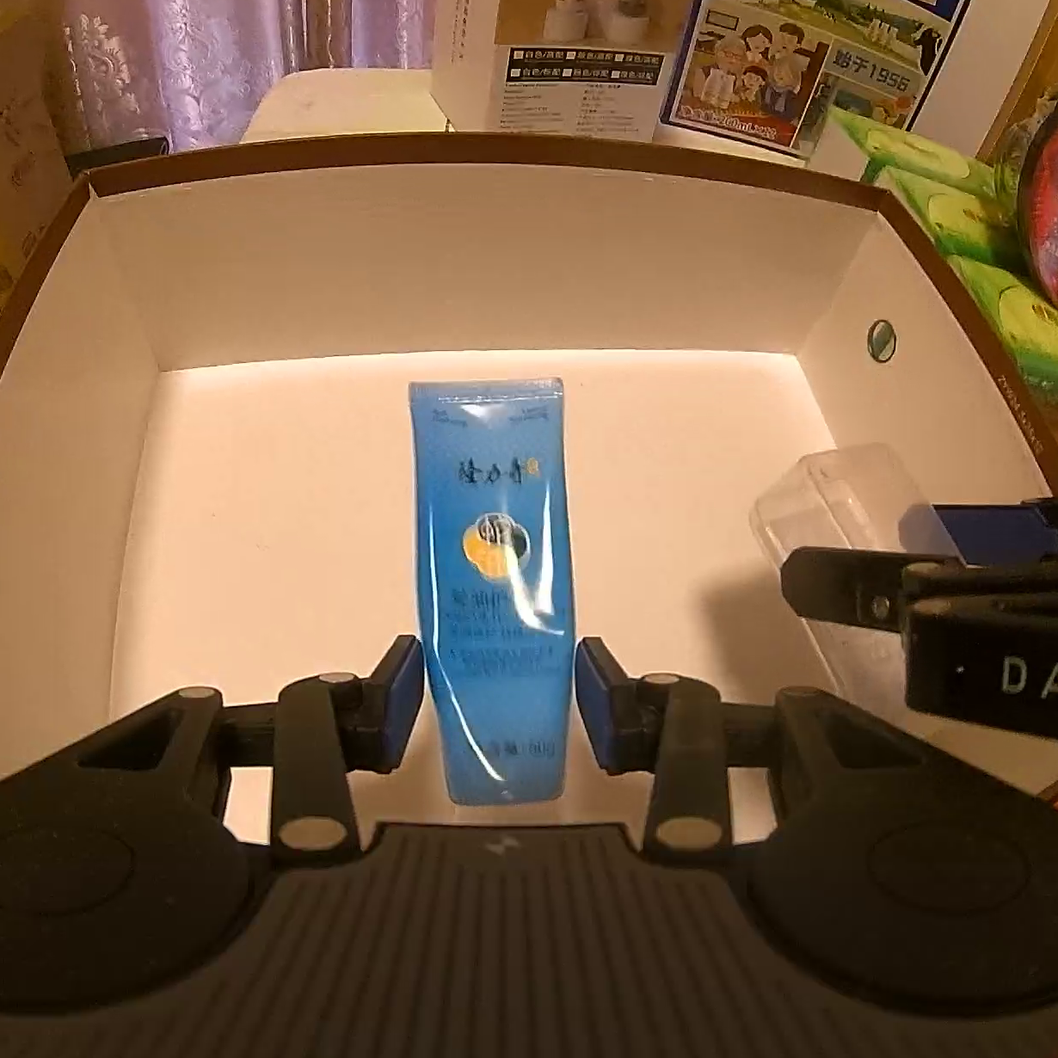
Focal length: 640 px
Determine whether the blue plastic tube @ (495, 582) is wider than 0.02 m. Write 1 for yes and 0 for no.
1

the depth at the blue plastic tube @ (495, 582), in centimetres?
16.0 cm

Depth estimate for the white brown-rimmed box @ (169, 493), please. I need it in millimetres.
248 mm

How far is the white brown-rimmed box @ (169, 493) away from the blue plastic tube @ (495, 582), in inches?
6.6 in

